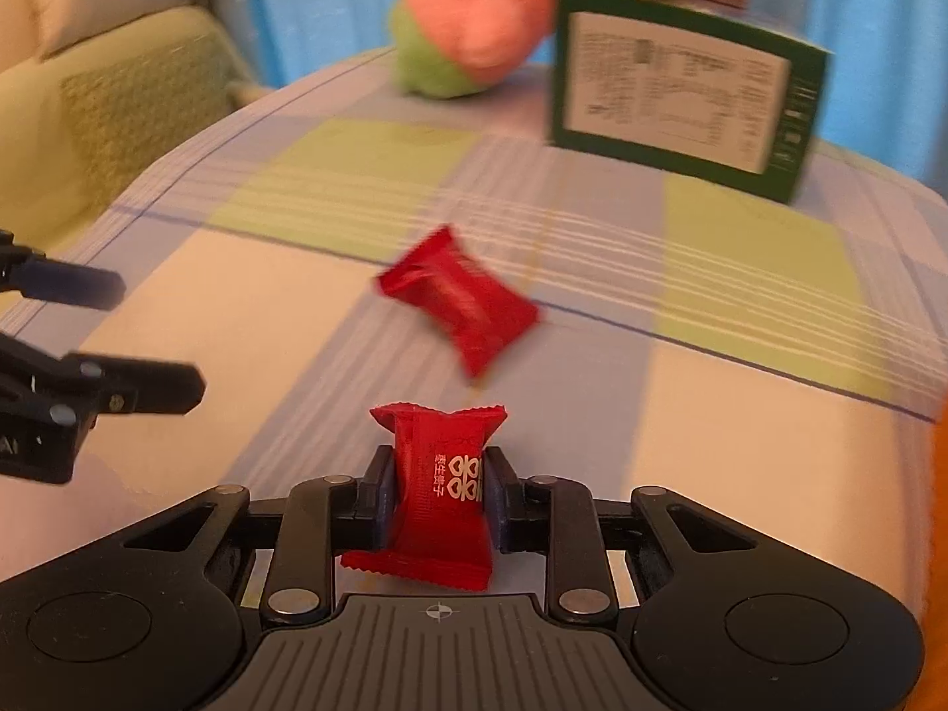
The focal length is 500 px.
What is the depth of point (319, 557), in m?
0.068
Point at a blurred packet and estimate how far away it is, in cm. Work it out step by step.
Pixel: (460, 305)
Opposite edges: (409, 249), (508, 348)
Size in the image = sqrt((508 - 409)^2 + (348 - 249)^2) = 140 px
Actual size ≈ 6.2 cm
Depth = focal length * actual size / size in the image = 500 * 6.2 / 140 = 22.1 cm
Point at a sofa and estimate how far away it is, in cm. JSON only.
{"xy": [42, 99], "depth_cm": 75.2}
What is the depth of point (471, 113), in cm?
40.2
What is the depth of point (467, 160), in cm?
33.9
